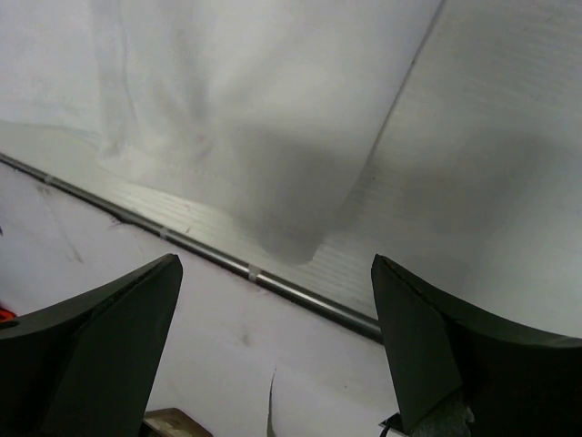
- Find the distance between the metal rail at x=209, y=250 and the camera. Tell me briefly.
- 21.5 cm from the camera.
- Find the distance between the surface at x=374, y=151 and the camera. Tell me briefly.
- 13.0 cm from the camera.
- Find the distance between the surface at x=389, y=83 and the camera. Tell me briefly.
- 11.2 cm from the camera.
- Find the distance between the surface at x=18, y=301 and the camera. Tell me briefly.
- 49.6 cm from the camera.
- Find the distance between the surface at x=333, y=237 and the camera. Tell me briefly.
- 16.7 cm from the camera.
